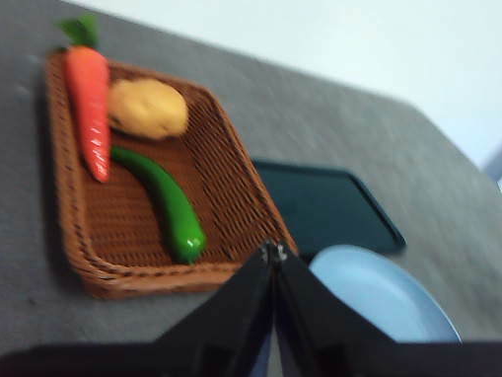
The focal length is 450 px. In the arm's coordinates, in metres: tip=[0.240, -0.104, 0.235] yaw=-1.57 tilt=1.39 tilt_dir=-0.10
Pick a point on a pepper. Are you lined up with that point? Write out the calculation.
Pepper: pixel (163, 206)
Spot straight below the gripper: below the picture
Gap right in the picture: about -0.017 m
Gap up in the picture: about 0.223 m
Picture right, in the arm's axes = (cos(yaw), sin(yaw)) = (cos(-1.57), sin(-1.57)) = (0.001, -1.000)
Picture up, in the arm's axes = (-sin(yaw), cos(yaw)) = (1.000, 0.001)
Move = gap right * picture right + gap up * picture up = -0.017 * (0.001, -1.000) + 0.223 * (1.000, 0.001) = (0.223, 0.017) m
Target = tip + move = (0.240, -0.104) + (0.223, 0.017) = (0.463, -0.087) m
Distance to move = sqrt(0.223^2 + 0.017^2) = 0.224 m
Lined up (within 0.02 m)? 0.224 >= 0.02, so no
